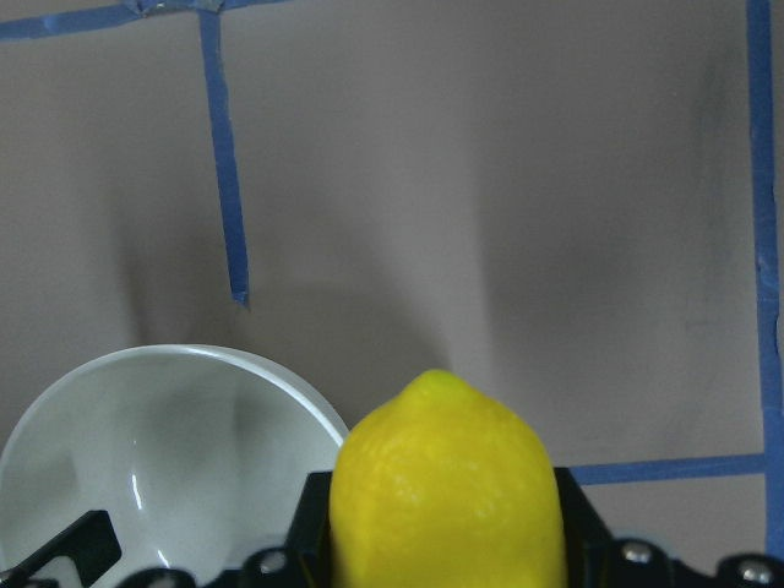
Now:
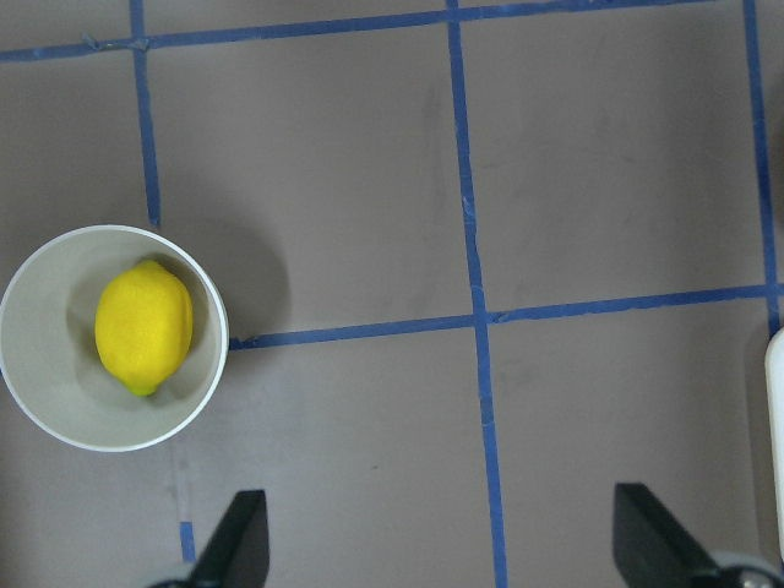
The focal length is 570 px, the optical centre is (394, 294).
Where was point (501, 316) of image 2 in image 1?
out of view
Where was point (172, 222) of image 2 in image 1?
[266, 297]
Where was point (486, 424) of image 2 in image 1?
out of view
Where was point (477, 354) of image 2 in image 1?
[765, 518]
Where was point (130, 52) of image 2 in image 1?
[193, 15]
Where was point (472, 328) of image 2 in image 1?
[760, 476]
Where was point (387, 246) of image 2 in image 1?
[621, 340]
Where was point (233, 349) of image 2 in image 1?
hidden
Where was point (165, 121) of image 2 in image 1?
[254, 133]
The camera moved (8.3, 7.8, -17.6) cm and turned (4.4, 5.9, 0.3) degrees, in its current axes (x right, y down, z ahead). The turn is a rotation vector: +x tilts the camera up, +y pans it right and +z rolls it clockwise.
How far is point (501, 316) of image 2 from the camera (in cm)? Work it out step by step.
In image 1: out of view, so can't triangulate
Depth by eye ≈ 45.1 cm
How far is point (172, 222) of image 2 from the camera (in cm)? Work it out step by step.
In image 1: (266, 297)
Lens distortion: small
With the camera's turn undone = (266, 297) rotated by (-4.4, -5.9, -0.3) degrees = (202, 342)
Disparity in y = 342 - 222 = 120 px
Pixels from centre = 342 - 294 = 48 px
Depth = (focal length · move down - pixels from centre · move ahead) / disparity = (570 · 7.8 - 48 · (-17.6)) / 120 = (4446 - (-844.8)) / 120 = 5290.8 / 120 = 44.1 cm
